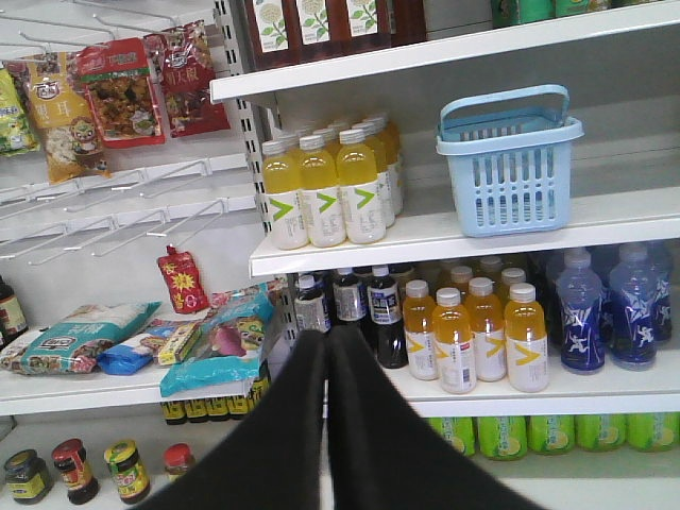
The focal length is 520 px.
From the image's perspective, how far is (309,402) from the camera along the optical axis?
0.084m

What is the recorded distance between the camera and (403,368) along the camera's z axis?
1030 mm

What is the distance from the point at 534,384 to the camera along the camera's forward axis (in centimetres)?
88.9

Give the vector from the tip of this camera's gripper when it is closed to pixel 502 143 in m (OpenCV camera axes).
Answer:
(0.240, -0.155, 0.601)

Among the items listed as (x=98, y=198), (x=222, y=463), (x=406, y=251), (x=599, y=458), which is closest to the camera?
(x=222, y=463)

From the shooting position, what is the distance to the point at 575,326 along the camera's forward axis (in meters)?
0.904

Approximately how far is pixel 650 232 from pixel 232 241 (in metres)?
0.864

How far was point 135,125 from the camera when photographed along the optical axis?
1.146 metres

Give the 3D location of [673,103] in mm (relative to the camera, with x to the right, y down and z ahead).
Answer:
(669, -255, 1019)

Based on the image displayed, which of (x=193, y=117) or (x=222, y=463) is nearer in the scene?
(x=222, y=463)

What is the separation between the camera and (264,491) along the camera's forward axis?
60mm

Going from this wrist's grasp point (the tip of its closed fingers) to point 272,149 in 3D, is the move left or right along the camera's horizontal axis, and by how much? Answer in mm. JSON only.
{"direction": "left", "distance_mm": 90}

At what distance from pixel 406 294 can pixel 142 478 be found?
720 mm

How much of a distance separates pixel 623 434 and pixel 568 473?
14.0 centimetres

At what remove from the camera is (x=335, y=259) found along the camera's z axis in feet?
2.849

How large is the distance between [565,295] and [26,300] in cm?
131.9

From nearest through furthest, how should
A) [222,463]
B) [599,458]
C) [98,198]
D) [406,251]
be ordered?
[222,463], [406,251], [599,458], [98,198]

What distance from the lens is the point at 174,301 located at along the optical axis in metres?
1.326

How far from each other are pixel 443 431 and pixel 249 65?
881mm

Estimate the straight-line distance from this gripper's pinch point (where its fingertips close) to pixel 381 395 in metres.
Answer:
0.035

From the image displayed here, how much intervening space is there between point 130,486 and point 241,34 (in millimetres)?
994

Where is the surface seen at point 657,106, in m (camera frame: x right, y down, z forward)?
(0.643, -0.250, 1.027)

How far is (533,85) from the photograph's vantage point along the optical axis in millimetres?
1052

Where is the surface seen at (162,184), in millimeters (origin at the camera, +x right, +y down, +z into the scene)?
(-388, -119, 1238)

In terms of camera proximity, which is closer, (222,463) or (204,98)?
(222,463)

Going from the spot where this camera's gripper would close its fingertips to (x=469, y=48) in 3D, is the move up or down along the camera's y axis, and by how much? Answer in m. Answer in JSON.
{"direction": "up", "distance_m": 0.287}
